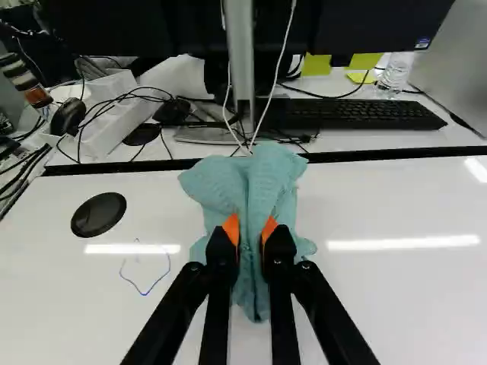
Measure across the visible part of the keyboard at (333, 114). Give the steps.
Physical size ≈ 40.9 cm
Edge pixels: (266, 114), (434, 114)
Size in the image = 434 - 266 = 168 px
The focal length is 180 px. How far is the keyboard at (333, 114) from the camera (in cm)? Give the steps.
Depth = focal length * physical size / size in the image = 180 * 40.9 / 168 = 43.8 cm
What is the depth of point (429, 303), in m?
0.218
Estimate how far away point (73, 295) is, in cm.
23.2
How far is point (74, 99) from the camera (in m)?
0.403
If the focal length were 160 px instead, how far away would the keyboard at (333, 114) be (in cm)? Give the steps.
Depth = focal length * physical size / size in the image = 160 * 40.9 / 168 = 39.0 cm
